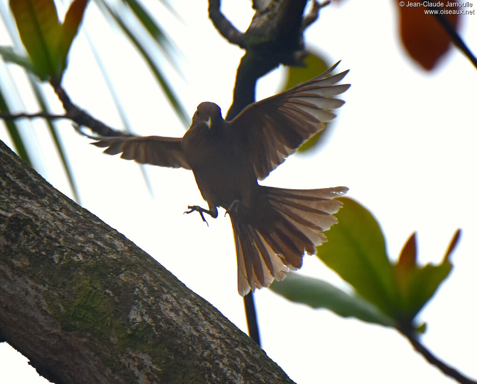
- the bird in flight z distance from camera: 96.9 cm
